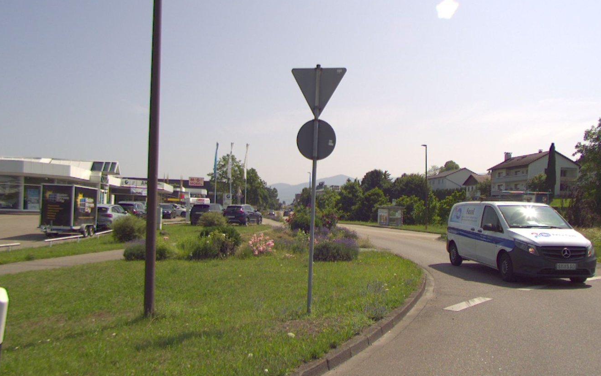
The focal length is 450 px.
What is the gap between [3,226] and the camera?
26638 mm

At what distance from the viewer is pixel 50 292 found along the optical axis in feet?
29.0

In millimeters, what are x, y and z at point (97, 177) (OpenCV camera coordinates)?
(-21943, -1078, 48925)

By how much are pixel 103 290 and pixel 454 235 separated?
9.89 meters

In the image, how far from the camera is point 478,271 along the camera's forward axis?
11.8 meters

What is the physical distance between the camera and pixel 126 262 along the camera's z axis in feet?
41.2

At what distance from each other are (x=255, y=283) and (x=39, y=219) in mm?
17595

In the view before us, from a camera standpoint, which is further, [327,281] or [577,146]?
[577,146]

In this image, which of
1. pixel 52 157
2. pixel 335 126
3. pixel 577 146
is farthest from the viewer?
pixel 577 146

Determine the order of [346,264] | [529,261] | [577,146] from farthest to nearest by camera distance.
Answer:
1. [577,146]
2. [346,264]
3. [529,261]

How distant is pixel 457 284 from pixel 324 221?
47.0ft

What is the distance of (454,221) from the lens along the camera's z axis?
14.0 metres

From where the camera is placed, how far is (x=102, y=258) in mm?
14115

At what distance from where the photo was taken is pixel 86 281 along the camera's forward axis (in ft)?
32.9

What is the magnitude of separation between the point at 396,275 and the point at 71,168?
1647 inches

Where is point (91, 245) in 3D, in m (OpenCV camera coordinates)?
(-8.18, 2.15, 17.61)

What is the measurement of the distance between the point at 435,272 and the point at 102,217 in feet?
69.0

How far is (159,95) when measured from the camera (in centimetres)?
662

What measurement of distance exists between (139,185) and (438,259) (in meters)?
57.1

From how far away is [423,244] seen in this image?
69.6 feet

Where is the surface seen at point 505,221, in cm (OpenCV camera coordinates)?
(494, 78, 1095)

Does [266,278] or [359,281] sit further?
[266,278]

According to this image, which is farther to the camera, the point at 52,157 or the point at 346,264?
the point at 52,157
